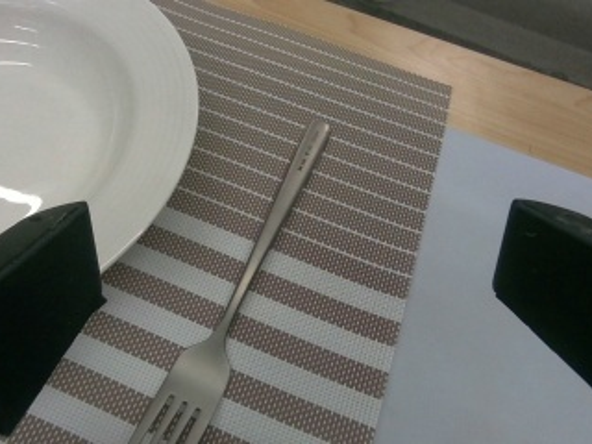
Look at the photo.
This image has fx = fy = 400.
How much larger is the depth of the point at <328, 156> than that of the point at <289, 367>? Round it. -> 2 inches
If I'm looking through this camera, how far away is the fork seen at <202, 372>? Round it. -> 6 inches
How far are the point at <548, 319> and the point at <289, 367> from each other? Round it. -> 4 inches
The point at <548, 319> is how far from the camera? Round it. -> 3 inches
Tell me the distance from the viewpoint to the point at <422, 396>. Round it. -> 7 inches
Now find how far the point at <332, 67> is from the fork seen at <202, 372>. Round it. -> 8 inches
